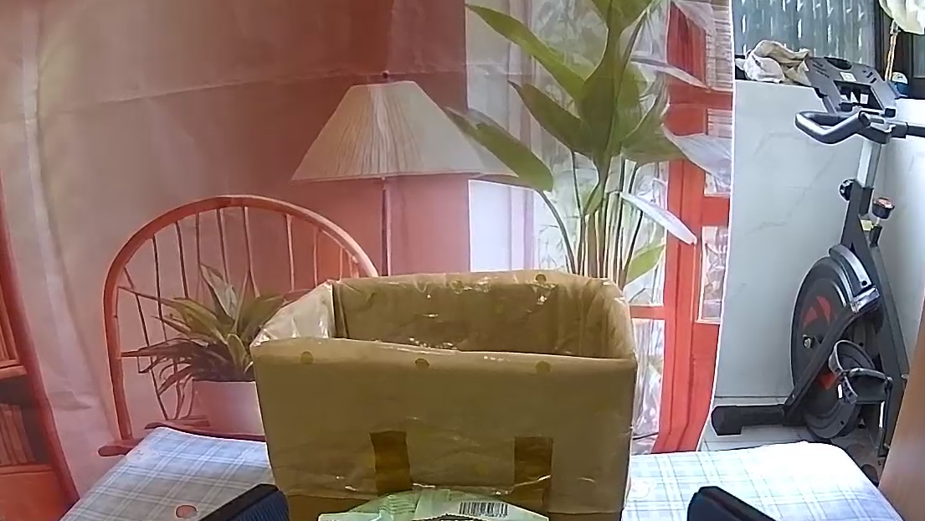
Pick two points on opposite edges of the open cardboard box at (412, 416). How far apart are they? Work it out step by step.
Physical size ≈ 29.2 cm
Edge pixels: (259, 405), (632, 434)
Size in the image = sqrt((632 - 259)^2 + (434 - 405)^2) = 374 px
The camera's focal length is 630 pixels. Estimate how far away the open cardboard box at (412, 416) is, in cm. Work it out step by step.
Depth = focal length * physical size / size in the image = 630 * 29.2 / 374 = 49.2 cm
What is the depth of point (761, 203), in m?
1.654
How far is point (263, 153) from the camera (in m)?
0.714
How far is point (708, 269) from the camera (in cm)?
86.9
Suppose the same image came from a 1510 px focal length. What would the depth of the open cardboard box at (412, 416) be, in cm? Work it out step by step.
Depth = focal length * physical size / size in the image = 1510 * 29.2 / 374 = 117.9 cm
